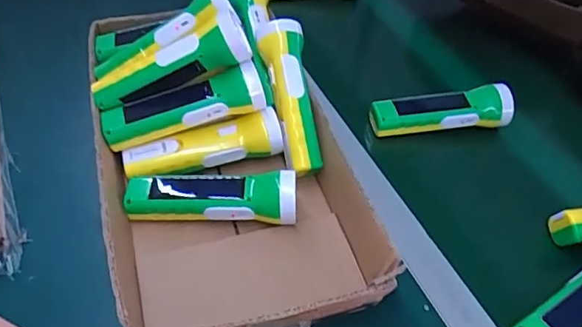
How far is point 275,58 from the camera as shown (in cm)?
54.1

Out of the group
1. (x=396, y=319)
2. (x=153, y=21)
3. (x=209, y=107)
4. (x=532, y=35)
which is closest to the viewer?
(x=396, y=319)

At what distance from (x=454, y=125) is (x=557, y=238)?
178 millimetres

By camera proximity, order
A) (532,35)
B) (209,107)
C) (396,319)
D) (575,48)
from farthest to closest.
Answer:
(532,35)
(575,48)
(209,107)
(396,319)

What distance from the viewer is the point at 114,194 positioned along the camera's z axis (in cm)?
47.1

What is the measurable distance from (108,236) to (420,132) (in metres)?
0.39

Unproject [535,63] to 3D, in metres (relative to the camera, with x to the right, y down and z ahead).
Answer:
(0.446, -0.182, 0.910)

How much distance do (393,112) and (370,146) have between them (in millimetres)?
59

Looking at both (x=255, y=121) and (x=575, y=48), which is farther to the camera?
(x=575, y=48)

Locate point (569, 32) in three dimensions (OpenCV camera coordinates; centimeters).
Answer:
(41.2, -19.3, 73.6)

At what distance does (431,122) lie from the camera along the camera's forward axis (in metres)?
0.61

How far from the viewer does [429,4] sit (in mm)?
1333

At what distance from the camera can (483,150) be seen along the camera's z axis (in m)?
0.66

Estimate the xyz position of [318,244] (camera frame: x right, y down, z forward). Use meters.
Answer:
(0.028, 0.082, 0.503)

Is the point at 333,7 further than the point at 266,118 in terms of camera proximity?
Yes

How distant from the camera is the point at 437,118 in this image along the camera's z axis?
60.8 centimetres

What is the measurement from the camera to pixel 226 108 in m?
0.51

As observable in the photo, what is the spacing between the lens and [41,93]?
3.155 ft

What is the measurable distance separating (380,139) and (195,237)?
0.27 metres

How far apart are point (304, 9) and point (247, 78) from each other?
391mm

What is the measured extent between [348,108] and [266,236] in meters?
0.61

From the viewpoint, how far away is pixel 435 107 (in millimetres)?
620

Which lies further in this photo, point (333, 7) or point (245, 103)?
point (333, 7)
